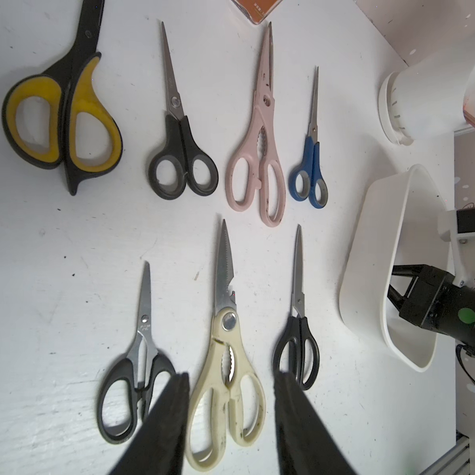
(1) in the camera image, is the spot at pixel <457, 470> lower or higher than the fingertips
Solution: In the camera image, the spot at pixel <457, 470> appears lower than the fingertips.
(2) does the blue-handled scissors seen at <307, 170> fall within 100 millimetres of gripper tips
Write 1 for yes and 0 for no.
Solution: 0
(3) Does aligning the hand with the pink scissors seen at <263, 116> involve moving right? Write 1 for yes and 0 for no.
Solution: 1
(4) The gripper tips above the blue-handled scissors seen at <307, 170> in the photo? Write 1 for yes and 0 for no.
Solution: 0.
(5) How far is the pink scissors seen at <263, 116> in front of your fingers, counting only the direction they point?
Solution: 0.236 metres along the approach axis.
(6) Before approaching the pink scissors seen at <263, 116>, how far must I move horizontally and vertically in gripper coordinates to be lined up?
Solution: Move 0.031 metres right and 0.063 metres up.
